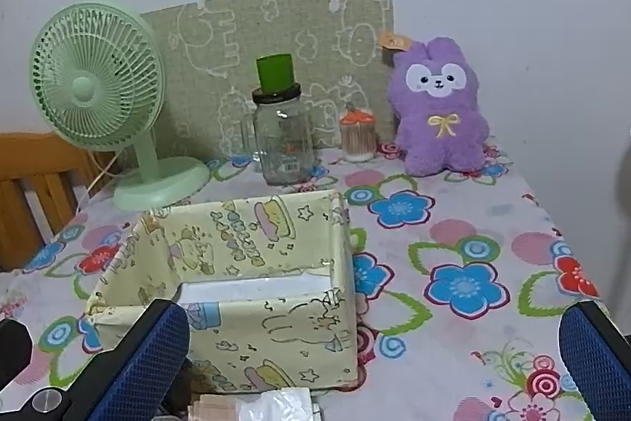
To make the purple plush bunny bump the green fan by a sideways shove, should the shove go rightward or leftward, as the camera sees it?
leftward
Which word wrongly describes where the purple plush bunny is relative to the green fan, right or left?
left
If you index the photo as a matrix with rows counted from the top, does the green fan sit in a later row than the purple plush bunny?
no
Ranking the objects by how close they appear to the image's bottom edge, closest first, does the purple plush bunny rank above the green fan?
yes
